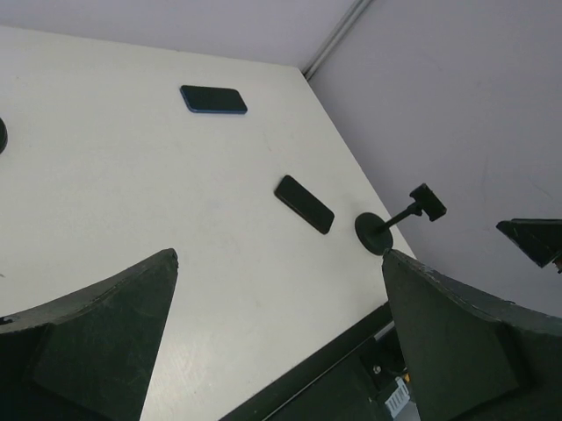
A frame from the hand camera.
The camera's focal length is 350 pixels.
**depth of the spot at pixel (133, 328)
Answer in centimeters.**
10.6 cm

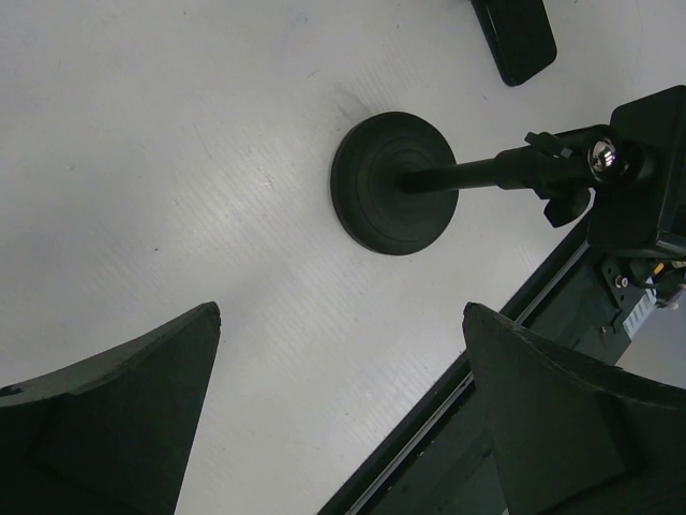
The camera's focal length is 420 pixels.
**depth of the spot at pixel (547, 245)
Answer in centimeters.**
42.4 cm

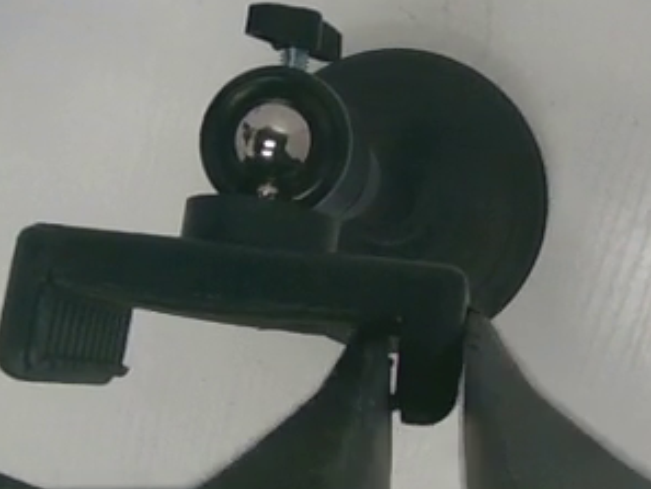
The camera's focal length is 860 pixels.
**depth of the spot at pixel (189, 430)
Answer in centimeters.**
35.4 cm

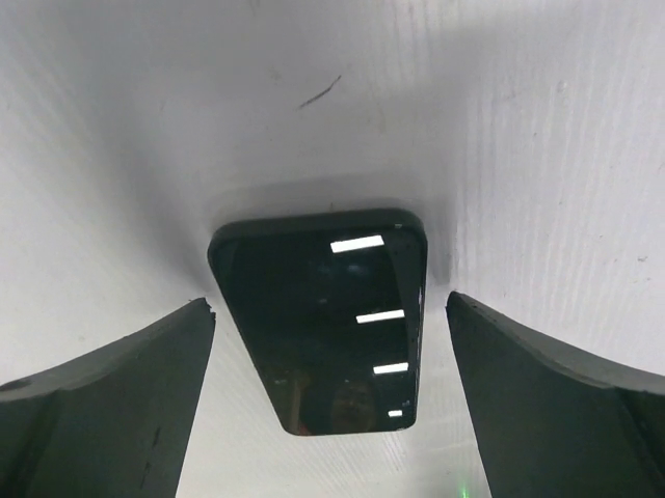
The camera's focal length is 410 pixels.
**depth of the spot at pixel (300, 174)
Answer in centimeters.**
12.5 cm

